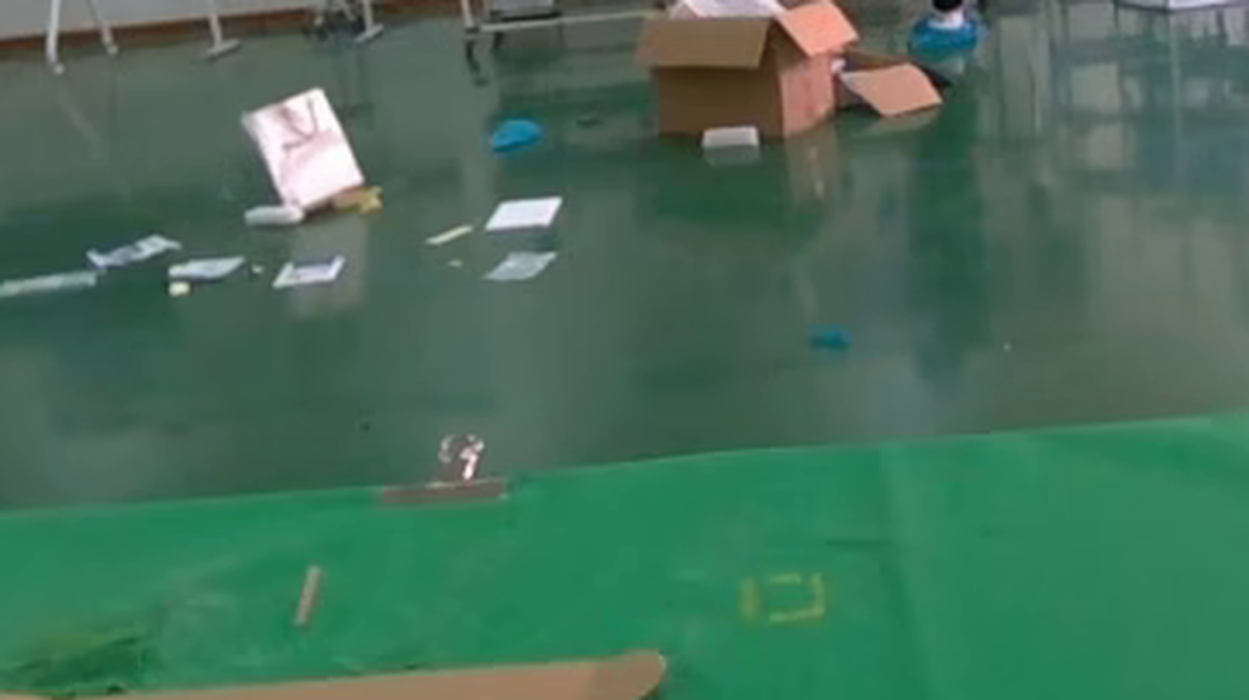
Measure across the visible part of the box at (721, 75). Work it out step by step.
Actual size ~ 57.6 cm
Opposite edges: (652, 82), (834, 66)
Apparent size = sqrt((834 - 652)**2 + (82 - 66)**2) = 183 px
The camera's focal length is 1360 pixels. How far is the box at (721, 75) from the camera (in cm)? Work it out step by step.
Distance from the camera = focal length * actual size / apparent size = 1360 * 57.6 / 183 = 428.1 cm
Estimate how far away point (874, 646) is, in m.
0.586
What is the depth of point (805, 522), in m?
0.693
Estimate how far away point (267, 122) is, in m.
3.727
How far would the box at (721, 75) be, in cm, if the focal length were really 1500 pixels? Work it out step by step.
Distance from the camera = focal length * actual size / apparent size = 1500 * 57.6 / 183 = 472.1 cm
